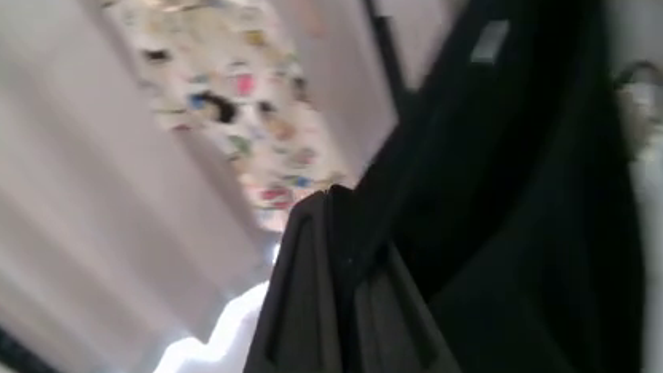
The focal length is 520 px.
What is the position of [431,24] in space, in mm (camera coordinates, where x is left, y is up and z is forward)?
(-280, 460, 1545)

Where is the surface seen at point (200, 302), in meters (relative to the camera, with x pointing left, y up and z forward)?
(0.358, -0.315, 1.351)

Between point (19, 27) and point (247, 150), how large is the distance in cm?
54.8

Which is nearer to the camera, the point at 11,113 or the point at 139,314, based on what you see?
the point at 11,113

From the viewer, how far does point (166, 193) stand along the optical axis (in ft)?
3.94

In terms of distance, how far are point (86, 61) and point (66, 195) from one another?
28.7 centimetres

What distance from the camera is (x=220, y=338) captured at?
1356 mm

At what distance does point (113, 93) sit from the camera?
104.9cm

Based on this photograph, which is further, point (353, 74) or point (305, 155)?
point (353, 74)

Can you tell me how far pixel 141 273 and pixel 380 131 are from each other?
0.78 metres

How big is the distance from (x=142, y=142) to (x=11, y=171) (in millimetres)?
270

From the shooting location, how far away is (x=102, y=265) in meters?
1.17

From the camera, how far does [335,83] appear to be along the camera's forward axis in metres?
1.39

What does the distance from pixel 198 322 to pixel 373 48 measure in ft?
2.90

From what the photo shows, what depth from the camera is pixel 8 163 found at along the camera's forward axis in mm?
970

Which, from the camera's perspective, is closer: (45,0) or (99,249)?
(45,0)

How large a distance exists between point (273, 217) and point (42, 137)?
1.798ft

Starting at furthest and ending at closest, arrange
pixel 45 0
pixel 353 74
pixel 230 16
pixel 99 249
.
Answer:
pixel 353 74
pixel 99 249
pixel 45 0
pixel 230 16

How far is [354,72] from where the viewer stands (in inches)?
55.72

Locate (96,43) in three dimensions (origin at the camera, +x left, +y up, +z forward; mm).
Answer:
(465, 281, 996)

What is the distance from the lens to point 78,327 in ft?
3.88

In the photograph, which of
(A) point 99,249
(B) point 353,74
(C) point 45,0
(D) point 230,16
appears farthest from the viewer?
(B) point 353,74

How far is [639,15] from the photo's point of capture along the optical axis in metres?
1.52
